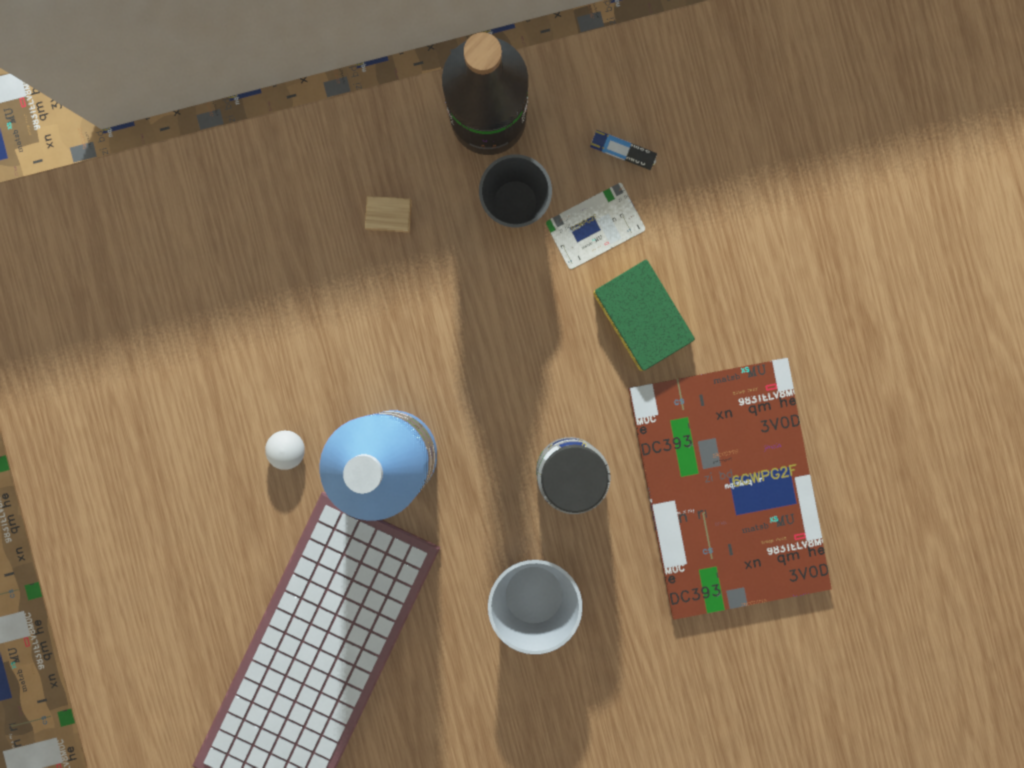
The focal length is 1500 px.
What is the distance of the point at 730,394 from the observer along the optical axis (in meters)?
1.482

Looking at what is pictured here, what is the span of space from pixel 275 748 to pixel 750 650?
482mm

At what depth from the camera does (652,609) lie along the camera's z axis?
58.89 inches

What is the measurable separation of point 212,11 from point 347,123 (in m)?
0.457

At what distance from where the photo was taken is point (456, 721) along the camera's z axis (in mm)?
1496

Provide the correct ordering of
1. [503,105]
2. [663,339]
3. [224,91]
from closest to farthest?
[503,105], [663,339], [224,91]

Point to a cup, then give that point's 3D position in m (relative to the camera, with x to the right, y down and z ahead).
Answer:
[515, 190], at (0.003, -0.193, 1.490)

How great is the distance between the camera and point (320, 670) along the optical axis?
1482mm

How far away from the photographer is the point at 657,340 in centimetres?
145.9

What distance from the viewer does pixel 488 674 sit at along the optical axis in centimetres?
149.6

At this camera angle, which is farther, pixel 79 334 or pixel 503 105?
pixel 79 334

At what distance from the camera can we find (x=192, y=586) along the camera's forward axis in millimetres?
1496

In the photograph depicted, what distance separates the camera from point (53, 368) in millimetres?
1495

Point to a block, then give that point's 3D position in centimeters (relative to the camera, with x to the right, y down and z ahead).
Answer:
(388,214), at (-12.2, -16.7, 147.7)

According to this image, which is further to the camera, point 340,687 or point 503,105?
point 340,687

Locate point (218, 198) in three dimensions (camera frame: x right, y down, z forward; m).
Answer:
(-0.293, -0.185, 1.494)

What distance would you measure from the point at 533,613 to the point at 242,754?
0.319 m

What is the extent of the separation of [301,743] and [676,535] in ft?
1.391

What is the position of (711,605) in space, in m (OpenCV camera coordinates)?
(0.198, 0.219, 1.482)
